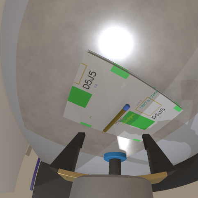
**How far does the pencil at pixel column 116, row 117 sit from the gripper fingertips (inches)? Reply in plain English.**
Measured from the fingertips, the pencil at pixel column 116, row 117 is 2 in away.

